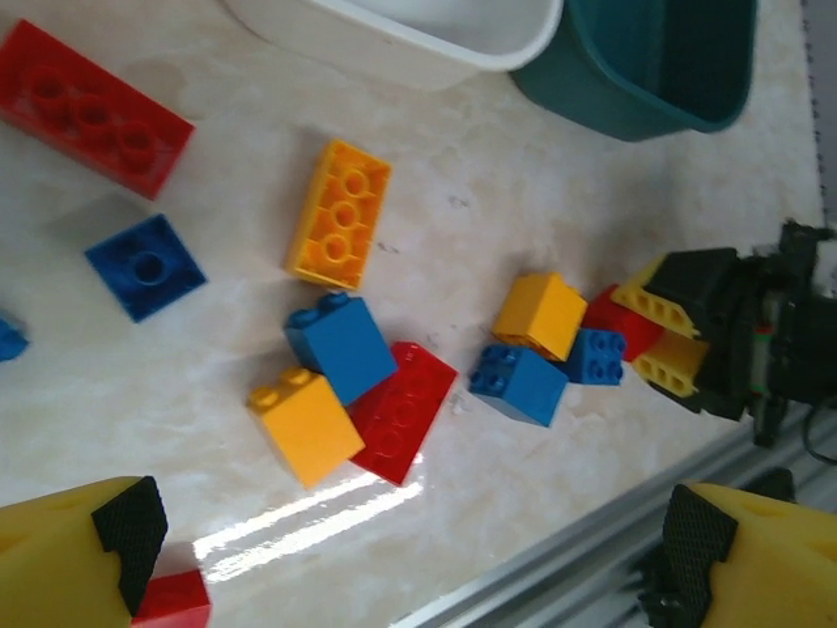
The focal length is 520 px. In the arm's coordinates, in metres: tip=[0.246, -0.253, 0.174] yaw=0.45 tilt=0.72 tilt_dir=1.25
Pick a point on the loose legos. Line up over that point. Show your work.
Loose legos: at (343, 343)
Going straight down, the gripper lands at: (227, 405)
Gap right in the image ≈ 0.042 m
Gap up in the image ≈ 0.029 m
Image right, in the arm's axes = (cos(yaw), sin(yaw)) = (cos(0.45), sin(0.45)) = (0.900, 0.435)
Image up, in the arm's axes = (-sin(yaw), cos(yaw)) = (-0.435, 0.900)
Move = gap right × image right + gap up × image up = 0.042 × (0.900, 0.435) + 0.029 × (-0.435, 0.900) = (0.025, 0.044) m
Target = tip + move = (0.246, -0.253) + (0.025, 0.044) = (0.271, -0.209) m
Length of the move = √(0.025² + 0.044²) = 0.051 m
Already lined up (within 0.02 m)? 0.051 ≥ 0.02, so no
